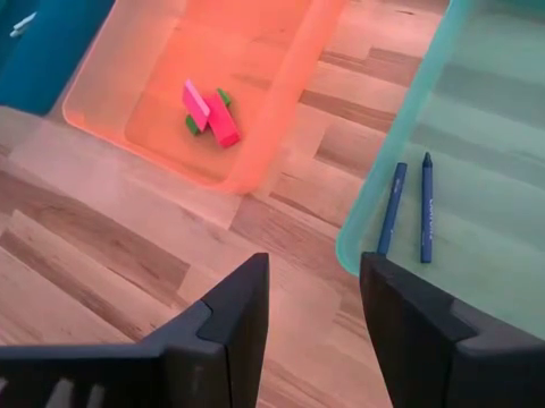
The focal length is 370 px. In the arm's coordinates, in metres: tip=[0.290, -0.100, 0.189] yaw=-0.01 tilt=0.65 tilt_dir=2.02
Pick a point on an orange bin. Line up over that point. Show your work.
Orange bin: pixel (240, 45)
Where the gripper would land: (376, 277)
Gap right in the picture ≈ -0.120 m
Gap up in the picture ≈ 0.229 m
Picture right, in the arm's axes = (cos(yaw), sin(yaw)) = (cos(-0.01), sin(-0.01)) = (1.000, -0.010)
Picture up, in the arm's axes = (-sin(yaw), cos(yaw)) = (0.010, 1.000)
Move = gap right × picture right + gap up × picture up = -0.120 × (1.000, -0.010) + 0.229 × (0.010, 1.000) = (-0.118, 0.230) m
Target = tip + move = (0.290, -0.100) + (-0.118, 0.230) = (0.172, 0.130) m
Distance to move = √((-0.118)² + 0.230²) = 0.259 m
Lined up already (within 0.02 m)? 0.259 ≥ 0.02, so no
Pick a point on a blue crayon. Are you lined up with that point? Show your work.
Blue crayon: pixel (399, 177)
Where the gripper would land: (376, 277)
Gap right in the picture ≈ 0.022 m
Gap up in the picture ≈ 0.079 m
Picture right, in the arm's axes = (cos(yaw), sin(yaw)) = (cos(-0.01), sin(-0.01)) = (1.000, -0.010)
Picture up, in the arm's axes = (-sin(yaw), cos(yaw)) = (0.010, 1.000)
Move = gap right × picture right + gap up × picture up = 0.022 × (1.000, -0.010) + 0.079 × (0.010, 1.000) = (0.023, 0.079) m
Target = tip + move = (0.290, -0.100) + (0.023, 0.079) = (0.313, -0.021) m
Distance to move = √(0.023² + 0.079²) = 0.082 m
Lined up (within 0.02 m)? 0.082 ≥ 0.02, so no
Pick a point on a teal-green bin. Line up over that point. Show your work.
Teal-green bin: pixel (502, 112)
Where the gripper would land: (376, 277)
Gap right in the picture ≈ 0.104 m
Gap up in the picture ≈ 0.128 m
Picture right, in the arm's axes = (cos(yaw), sin(yaw)) = (cos(-0.01), sin(-0.01)) = (1.000, -0.010)
Picture up, in the arm's axes = (-sin(yaw), cos(yaw)) = (0.010, 1.000)
Move = gap right × picture right + gap up × picture up = 0.104 × (1.000, -0.010) + 0.128 × (0.010, 1.000) = (0.105, 0.127) m
Target = tip + move = (0.290, -0.100) + (0.105, 0.127) = (0.395, 0.027) m
Distance to move = √(0.105² + 0.127²) = 0.165 m
Lined up already (within 0.02 m)? 0.165 ≥ 0.02, so no
